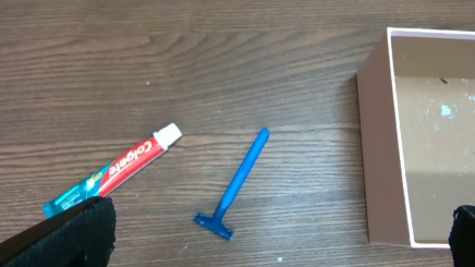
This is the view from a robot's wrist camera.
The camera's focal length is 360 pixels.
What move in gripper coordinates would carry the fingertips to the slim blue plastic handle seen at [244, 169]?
3.7 centimetres left, 15.4 centimetres down, 21.4 centimetres forward

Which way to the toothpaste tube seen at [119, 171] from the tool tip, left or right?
Left

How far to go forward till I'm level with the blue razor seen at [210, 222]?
Roughly 18.0 centimetres

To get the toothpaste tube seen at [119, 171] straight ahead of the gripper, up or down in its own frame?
Down

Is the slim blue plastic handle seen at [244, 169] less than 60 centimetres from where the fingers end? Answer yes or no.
Yes

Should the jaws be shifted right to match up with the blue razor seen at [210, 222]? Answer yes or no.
No

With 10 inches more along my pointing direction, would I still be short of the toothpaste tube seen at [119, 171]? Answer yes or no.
No

